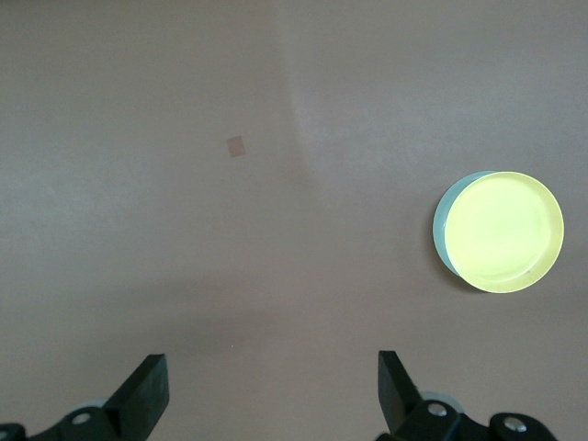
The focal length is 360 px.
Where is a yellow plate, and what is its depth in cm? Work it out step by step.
Location: (505, 220)
Edge pixels: (504, 172), (504, 291)
Size in pixels = 291 - 172 = 119 px
True size ~ 18.5 cm
Distance = focal length * true size / size in pixels = 360 * 18.5 / 119 = 56.0 cm
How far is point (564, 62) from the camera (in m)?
0.553
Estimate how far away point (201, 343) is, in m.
0.571
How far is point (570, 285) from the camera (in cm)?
57.9
